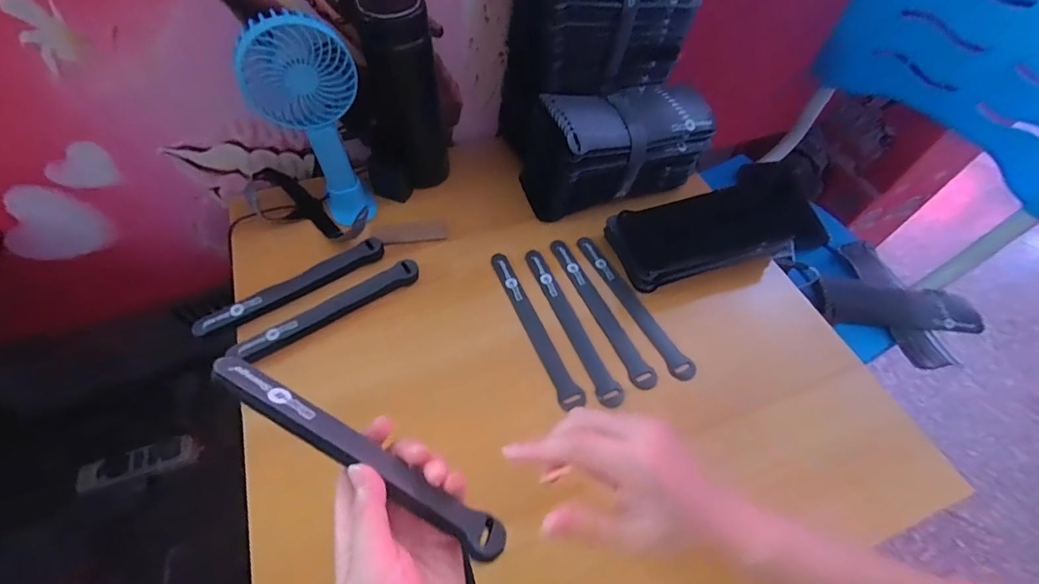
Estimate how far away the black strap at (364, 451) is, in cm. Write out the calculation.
Edges: (219, 359), (503, 552)
Physical span ≈ 20.6 cm
Apparent span = √((503 − 219)² + (552 − 359)²) = 343 px
Focal length ≈ 440 px
Depth = focal length × physical span ÷ apparent span = 440 × 20.6 ÷ 343 = 26.4 cm
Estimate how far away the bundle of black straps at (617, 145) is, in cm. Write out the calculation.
Edges: (522, 151), (714, 134)
Physical span ≈ 23.5 cm
Apparent span = √((714 − 522)² + (151 − 134)²) = 193 px
Depth = focal length × physical span ÷ apparent span = 440 × 23.5 ÷ 193 = 53.6 cm
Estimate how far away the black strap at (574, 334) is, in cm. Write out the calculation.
Edges: (535, 251), (616, 407)
Physical span ≈ 18.5 cm
Apparent span = √((616 − 535)² + (407 − 251)²) = 176 px
Depth = focal length × physical span ÷ apparent span = 440 × 18.5 ÷ 176 = 46.2 cm
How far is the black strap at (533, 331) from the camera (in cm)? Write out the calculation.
Edges: (498, 253), (576, 407)
Physical span ≈ 18.0 cm
Apparent span = √((576 − 498)² + (407 − 253)²) = 173 px
Depth = focal length × physical span ÷ apparent span = 440 × 18.0 ÷ 173 = 45.8 cm
